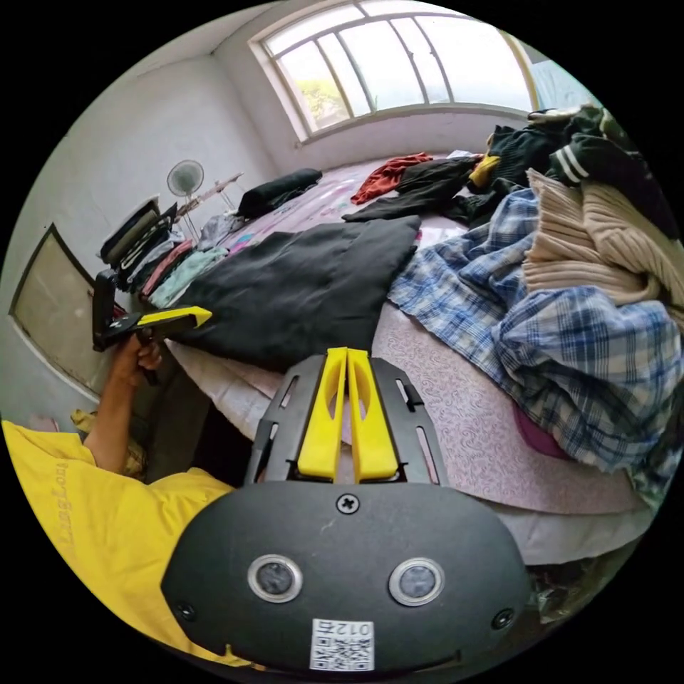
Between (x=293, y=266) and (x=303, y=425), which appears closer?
(x=303, y=425)

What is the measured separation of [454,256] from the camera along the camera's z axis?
0.998 ft

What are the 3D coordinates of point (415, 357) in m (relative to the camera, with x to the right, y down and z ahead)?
(0.087, 0.011, 0.236)

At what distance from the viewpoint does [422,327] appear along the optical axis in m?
0.26

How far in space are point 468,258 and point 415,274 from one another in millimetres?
105

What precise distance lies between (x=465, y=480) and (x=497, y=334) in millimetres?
150

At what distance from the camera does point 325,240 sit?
43.2 cm

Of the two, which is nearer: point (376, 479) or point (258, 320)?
point (376, 479)

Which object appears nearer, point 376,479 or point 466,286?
point 376,479

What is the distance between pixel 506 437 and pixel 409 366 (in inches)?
5.31

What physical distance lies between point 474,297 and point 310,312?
245 millimetres

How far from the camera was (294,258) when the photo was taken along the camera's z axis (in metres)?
0.42

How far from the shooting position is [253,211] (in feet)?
3.83

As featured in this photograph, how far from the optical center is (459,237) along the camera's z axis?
0.992ft

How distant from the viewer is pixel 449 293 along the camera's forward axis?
0.904ft

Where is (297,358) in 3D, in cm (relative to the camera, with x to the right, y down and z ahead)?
(-6.1, 1.3, 26.1)

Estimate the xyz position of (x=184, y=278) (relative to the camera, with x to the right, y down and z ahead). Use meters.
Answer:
(-0.702, -0.308, 0.690)

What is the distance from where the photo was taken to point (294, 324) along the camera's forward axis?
29.4 centimetres

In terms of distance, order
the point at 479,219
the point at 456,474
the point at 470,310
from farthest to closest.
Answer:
the point at 479,219 → the point at 470,310 → the point at 456,474

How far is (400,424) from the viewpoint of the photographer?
0.235 feet

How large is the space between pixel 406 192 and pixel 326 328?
63.2cm

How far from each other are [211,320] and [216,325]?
3.1 cm

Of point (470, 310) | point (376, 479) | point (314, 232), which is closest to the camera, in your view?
point (376, 479)
